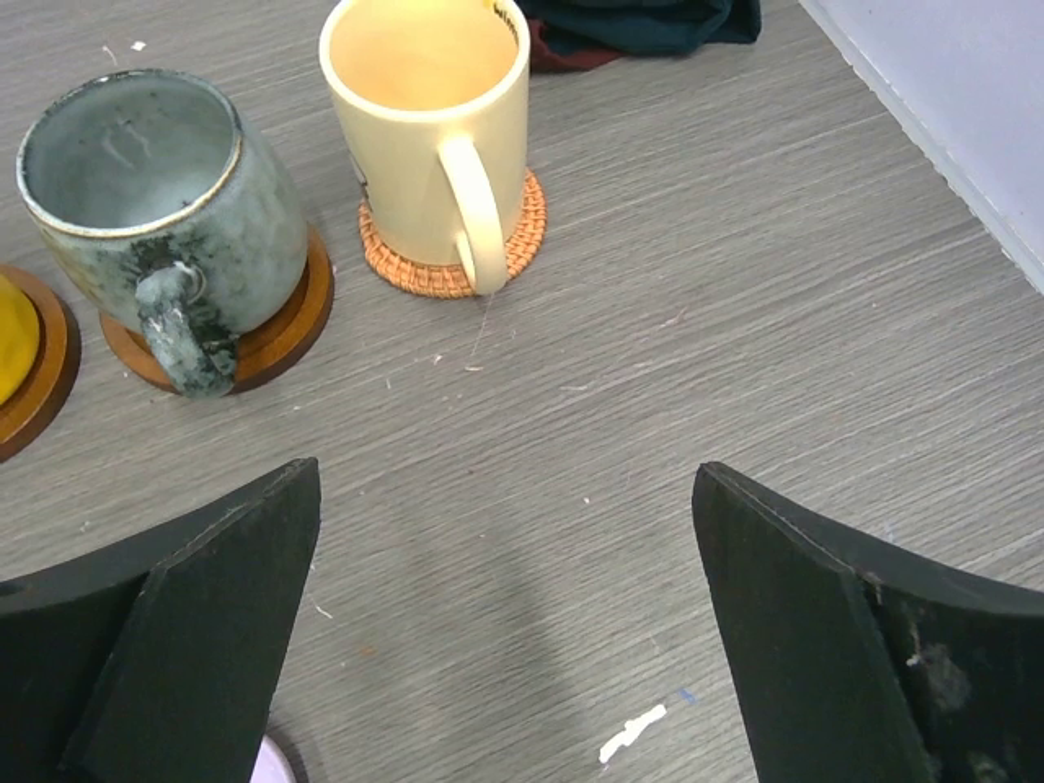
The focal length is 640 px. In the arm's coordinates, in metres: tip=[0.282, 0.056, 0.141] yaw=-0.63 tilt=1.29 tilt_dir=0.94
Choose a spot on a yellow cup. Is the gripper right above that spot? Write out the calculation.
Yellow cup: pixel (23, 322)
Going straight down, the gripper lands at: (514, 567)
Gap right in the picture ~ -0.218 m
Gap up in the picture ~ 0.102 m
Picture right, in the arm's axes = (cos(yaw), sin(yaw)) = (cos(-0.63), sin(-0.63)) = (0.808, -0.589)
Picture up, in the arm's axes = (-sin(yaw), cos(yaw)) = (0.589, 0.808)
Move = gap right * picture right + gap up * picture up = -0.218 * (0.808, -0.589) + 0.102 * (0.589, 0.808) = (-0.116, 0.211) m
New position = tip + move = (0.282, 0.056) + (-0.116, 0.211) = (0.166, 0.267) m
Distance to move = sqrt((-0.116)**2 + 0.211**2) = 0.241 m
Lined up (within 0.02 m)? 0.241 >= 0.02, so no
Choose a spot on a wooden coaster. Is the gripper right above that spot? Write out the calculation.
Wooden coaster: pixel (426, 281)
Going straight down, the gripper lands at: (514, 567)
Gap right in the picture ~ -0.042 m
Gap up in the picture ~ 0.135 m
Picture right, in the arm's axes = (cos(yaw), sin(yaw)) = (cos(-0.63), sin(-0.63)) = (0.808, -0.589)
Picture up, in the arm's axes = (-sin(yaw), cos(yaw)) = (0.589, 0.808)
Move = gap right * picture right + gap up * picture up = -0.042 * (0.808, -0.589) + 0.135 * (0.589, 0.808) = (0.046, 0.134) m
New position = tip + move = (0.282, 0.056) + (0.046, 0.134) = (0.328, 0.190) m
Distance to move = sqrt(0.046**2 + 0.134**2) = 0.142 m
Lined up (within 0.02 m)? 0.142 >= 0.02, so no
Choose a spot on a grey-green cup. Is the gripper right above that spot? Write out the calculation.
Grey-green cup: pixel (212, 269)
Going straight down, the gripper lands at: (514, 567)
Gap right in the picture ~ -0.111 m
Gap up in the picture ~ 0.096 m
Picture right, in the arm's axes = (cos(yaw), sin(yaw)) = (cos(-0.63), sin(-0.63)) = (0.808, -0.589)
Picture up, in the arm's axes = (-sin(yaw), cos(yaw)) = (0.589, 0.808)
Move = gap right * picture right + gap up * picture up = -0.111 * (0.808, -0.589) + 0.096 * (0.589, 0.808) = (-0.033, 0.143) m
New position = tip + move = (0.282, 0.056) + (-0.033, 0.143) = (0.249, 0.199) m
Distance to move = sqrt((-0.033)**2 + 0.143**2) = 0.147 m
Lined up (within 0.02 m)? 0.147 >= 0.02, so no
